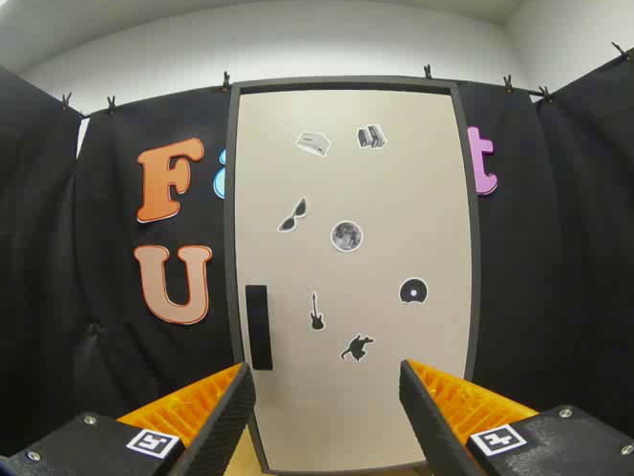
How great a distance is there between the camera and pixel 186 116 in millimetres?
1004

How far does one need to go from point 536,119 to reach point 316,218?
1.148 m

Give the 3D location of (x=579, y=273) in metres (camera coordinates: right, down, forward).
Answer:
(0.900, 0.144, 0.793)

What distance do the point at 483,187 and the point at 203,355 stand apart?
1.181m

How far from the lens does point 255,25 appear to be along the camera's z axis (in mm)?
1126

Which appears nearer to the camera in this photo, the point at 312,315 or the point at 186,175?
the point at 312,315

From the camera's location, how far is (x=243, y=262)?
47.0 centimetres

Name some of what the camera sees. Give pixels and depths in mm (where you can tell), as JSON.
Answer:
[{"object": "black handle", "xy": [258, 327]}, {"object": "shoe cabinet", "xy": [350, 196], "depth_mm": 469}]

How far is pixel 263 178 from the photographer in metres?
0.478

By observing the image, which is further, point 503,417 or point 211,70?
point 211,70

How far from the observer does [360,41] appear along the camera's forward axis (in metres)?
1.143

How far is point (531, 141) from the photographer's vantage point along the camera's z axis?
977mm

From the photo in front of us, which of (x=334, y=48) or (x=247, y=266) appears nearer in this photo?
(x=247, y=266)

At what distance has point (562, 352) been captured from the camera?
0.800m

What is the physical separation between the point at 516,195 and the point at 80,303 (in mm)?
1676

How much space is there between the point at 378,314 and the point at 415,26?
1.577 meters

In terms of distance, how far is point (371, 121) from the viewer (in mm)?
474

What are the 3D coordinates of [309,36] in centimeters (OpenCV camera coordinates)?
(-4.5, -103.6, 113.3)
